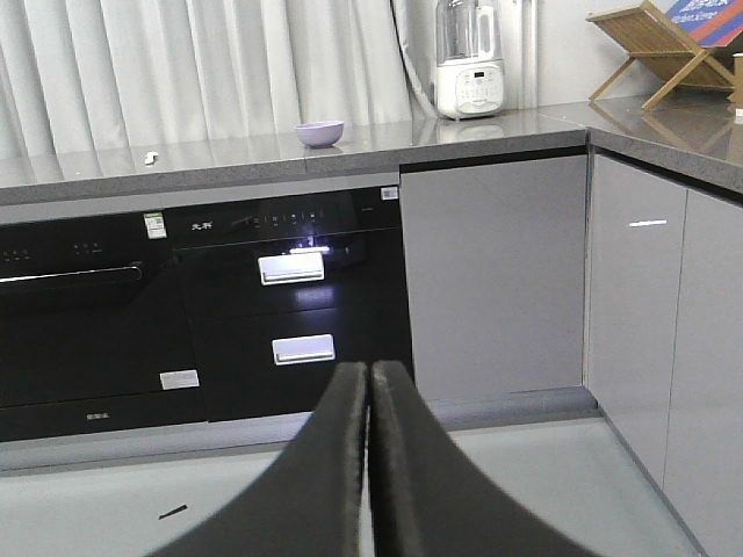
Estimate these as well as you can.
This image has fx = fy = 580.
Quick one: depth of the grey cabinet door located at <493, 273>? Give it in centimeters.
149.1
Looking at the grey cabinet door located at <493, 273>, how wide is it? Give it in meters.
0.452
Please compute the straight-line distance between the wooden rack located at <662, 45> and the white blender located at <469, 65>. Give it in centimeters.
50.0
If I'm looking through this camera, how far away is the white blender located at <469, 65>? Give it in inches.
66.0
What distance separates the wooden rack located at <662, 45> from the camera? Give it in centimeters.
152.4
